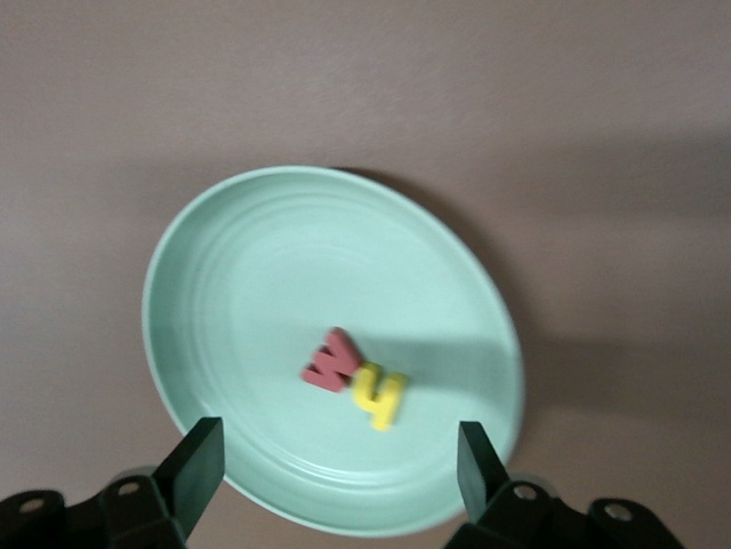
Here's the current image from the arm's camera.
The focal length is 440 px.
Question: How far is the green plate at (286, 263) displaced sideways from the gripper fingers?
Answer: left by 3.3 cm

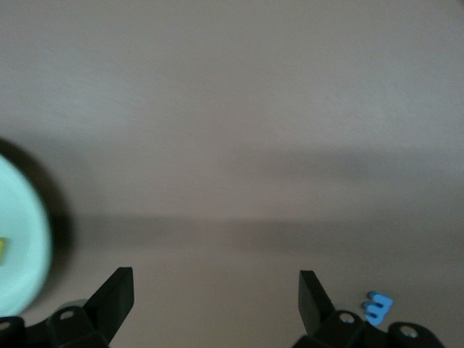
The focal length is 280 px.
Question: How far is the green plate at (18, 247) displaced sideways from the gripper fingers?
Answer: left by 20.6 cm

